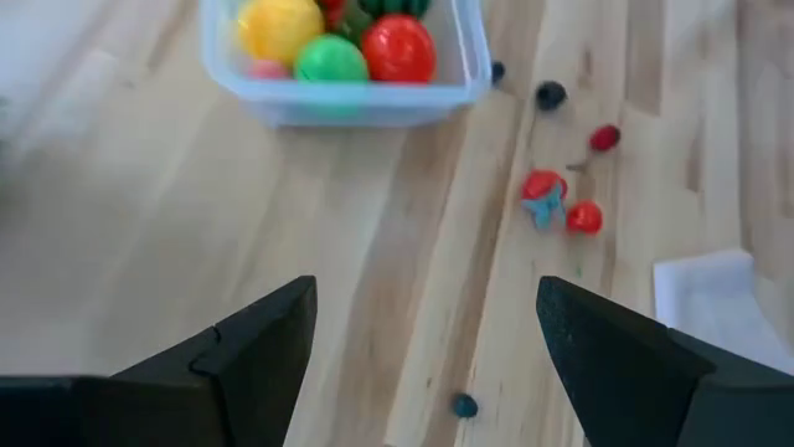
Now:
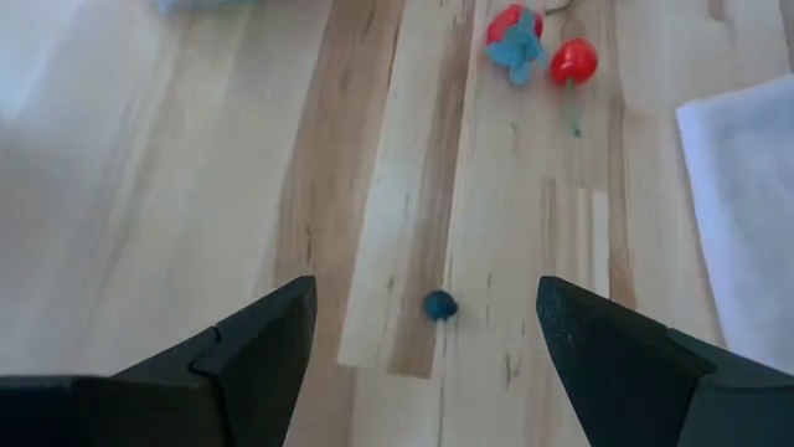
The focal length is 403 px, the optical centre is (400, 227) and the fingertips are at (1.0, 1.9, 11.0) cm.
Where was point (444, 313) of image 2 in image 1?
[467, 414]
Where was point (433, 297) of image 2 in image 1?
[460, 400]
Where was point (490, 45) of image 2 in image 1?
[526, 199]
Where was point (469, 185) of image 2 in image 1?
[494, 310]
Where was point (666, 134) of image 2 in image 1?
[644, 284]
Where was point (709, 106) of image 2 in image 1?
[678, 266]
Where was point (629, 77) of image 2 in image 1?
[623, 230]
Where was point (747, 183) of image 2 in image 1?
[699, 328]
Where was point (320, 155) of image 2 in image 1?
[385, 271]
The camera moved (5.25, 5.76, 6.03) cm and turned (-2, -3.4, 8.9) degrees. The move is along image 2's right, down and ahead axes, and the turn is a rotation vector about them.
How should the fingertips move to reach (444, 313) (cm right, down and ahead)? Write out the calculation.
In image 1: (467, 414)
Lens distortion: small
Without the rotation = (467, 414) rotated by (2, 3.4, -8.9) degrees = (518, 385)
Parallax in x = 518 - 444 = 74 px
Pixels from centre = 518 - 400 = 118 px
Depth = (focal length × move right - pixels from centre × move ahead) / parallax = (403 × 5.25 - 118 × 6.03) / 74 = (2115.75 - 711.54) / 74 = 1404.21 / 74 = 19.0 cm
Right of the camera = (x - centre x) × depth / focal length = (444 - 400) × 19.0 / 403 = 2.1 cm
Down from the camera = (y - centre y) × depth / focal length = (313 - 227) × 19.0 / 403 = 4.1 cm
Offset = (right, down, depth) - fingertips = (2.1, 4.1, 19.0) - (1.0, 1.9, 11.0) = (1.1, 2.2, 8.0) cm
Between the fingers? no
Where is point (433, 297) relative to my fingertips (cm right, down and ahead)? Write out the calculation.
In image 1: (460, 400)
Lens distortion: small
Without the rotation = (460, 400) rotated by (2, 3.4, -8.9) degrees = (509, 373)
Parallax in x = 509 - 433 = 76 px
Pixels from centre = 509 - 400 = 109 px
Depth = (focal length × move right - pixels from centre × move ahead) / parallax = (403 × 5.25 - 109 × 6.03) / 76 = (2115.75 - 657.27) / 76 = 1458.48 / 76 = 19.2 cm
Right of the camera = (x - centre x) × depth / focal length = (433 - 400) × 19.2 / 403 = 1.6 cm
Down from the camera = (y - centre y) × depth / focal length = (297 - 227) × 19.2 / 403 = 3.3 cm
Offset = (right, down, depth) - fingertips = (1.6, 3.3, 19.2) - (1.0, 1.9, 11.0) = (0.6, 1.4, 8.2) cm
Between the fingers? no
